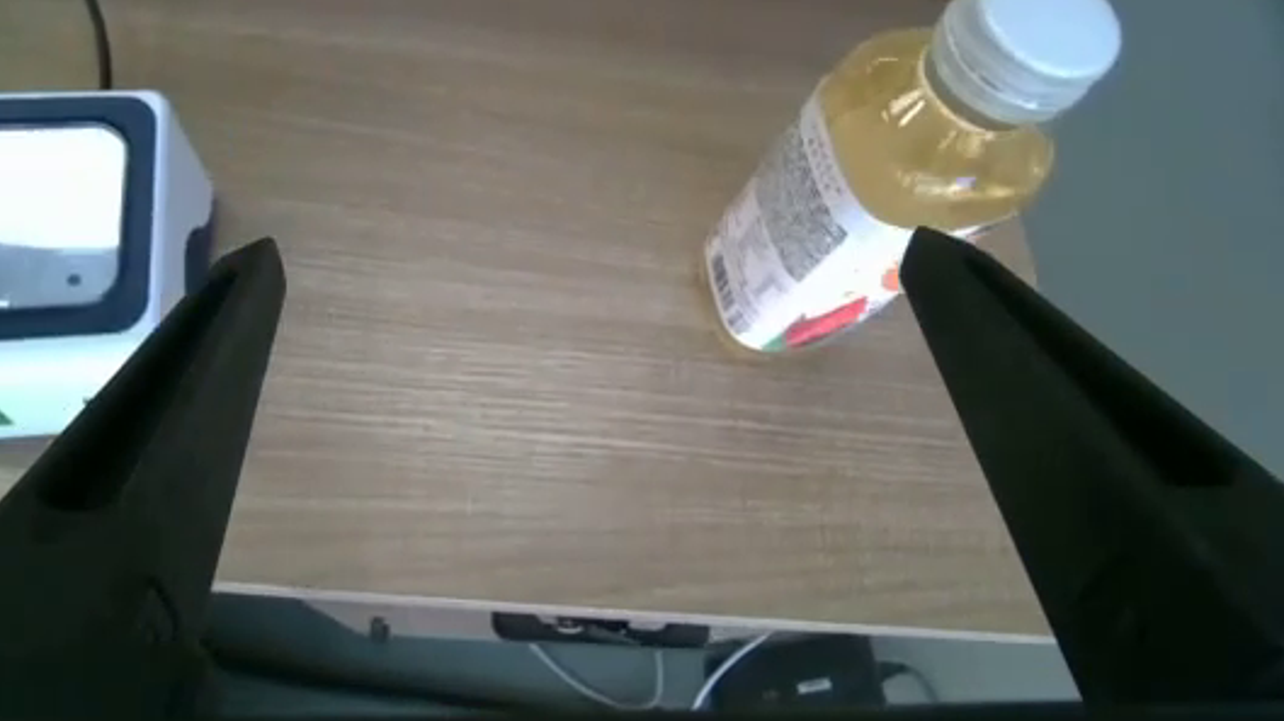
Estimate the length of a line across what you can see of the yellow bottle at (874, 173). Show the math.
Actual size ≈ 16.9 cm
Edges: (710, 290), (1109, 8)
Size in the image = sqrt((1109 - 710)^2 + (290 - 8)^2) = 489 px
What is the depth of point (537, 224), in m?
0.365
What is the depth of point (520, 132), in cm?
38.8
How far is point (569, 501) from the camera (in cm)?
31.1
